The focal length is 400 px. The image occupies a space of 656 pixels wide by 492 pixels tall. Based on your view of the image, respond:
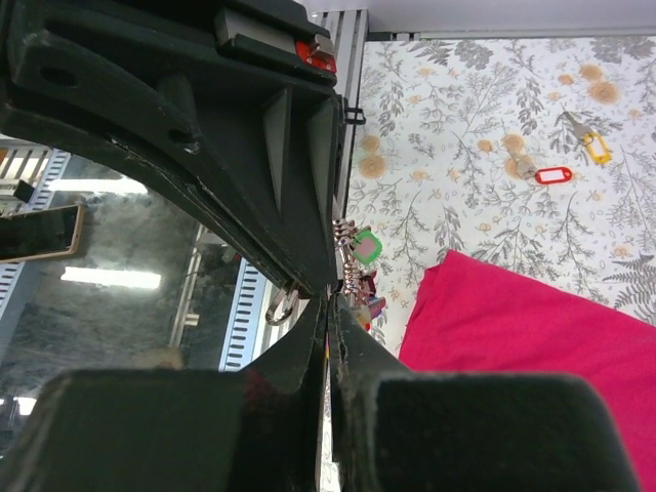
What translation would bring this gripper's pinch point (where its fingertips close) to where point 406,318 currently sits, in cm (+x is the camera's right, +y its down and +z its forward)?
(9.2, 6.4, 33.9)

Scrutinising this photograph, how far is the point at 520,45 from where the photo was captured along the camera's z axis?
0.63 metres

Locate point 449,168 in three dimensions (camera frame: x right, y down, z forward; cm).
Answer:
(16.5, -11.5, 56.1)

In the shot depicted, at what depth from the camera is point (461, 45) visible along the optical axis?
645mm

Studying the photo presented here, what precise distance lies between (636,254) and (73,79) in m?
0.58

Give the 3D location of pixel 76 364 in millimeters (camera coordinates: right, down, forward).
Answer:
(-334, 149, 520)

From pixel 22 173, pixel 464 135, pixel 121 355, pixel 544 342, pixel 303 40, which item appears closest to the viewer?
pixel 303 40

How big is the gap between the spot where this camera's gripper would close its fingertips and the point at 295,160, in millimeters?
56

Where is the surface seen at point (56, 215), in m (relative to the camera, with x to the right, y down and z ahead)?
(-0.418, -0.053, 0.604)

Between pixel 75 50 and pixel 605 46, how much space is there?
75.4 centimetres

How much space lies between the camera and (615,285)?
1.550 ft

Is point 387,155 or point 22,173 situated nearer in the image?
point 387,155

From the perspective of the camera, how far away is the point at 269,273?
158 mm

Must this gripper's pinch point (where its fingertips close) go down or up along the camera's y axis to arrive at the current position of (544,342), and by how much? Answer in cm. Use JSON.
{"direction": "down", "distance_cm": 8.4}

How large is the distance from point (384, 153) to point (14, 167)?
61.6 centimetres

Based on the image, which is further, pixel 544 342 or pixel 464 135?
pixel 464 135

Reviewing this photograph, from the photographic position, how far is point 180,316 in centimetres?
52.7

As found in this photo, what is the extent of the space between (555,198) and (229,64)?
519 mm

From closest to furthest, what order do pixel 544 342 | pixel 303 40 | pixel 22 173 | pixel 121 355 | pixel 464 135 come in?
pixel 303 40 < pixel 544 342 < pixel 121 355 < pixel 464 135 < pixel 22 173

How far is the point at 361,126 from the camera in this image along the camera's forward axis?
607mm

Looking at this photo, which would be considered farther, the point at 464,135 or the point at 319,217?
the point at 464,135

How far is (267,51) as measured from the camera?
0.13 metres

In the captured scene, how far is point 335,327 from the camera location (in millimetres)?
107

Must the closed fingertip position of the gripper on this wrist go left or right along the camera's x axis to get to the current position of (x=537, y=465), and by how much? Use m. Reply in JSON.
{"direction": "right", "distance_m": 0.016}

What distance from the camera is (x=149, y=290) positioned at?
54.7 cm

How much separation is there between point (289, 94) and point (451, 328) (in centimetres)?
37.6

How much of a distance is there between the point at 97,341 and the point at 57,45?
53.2cm
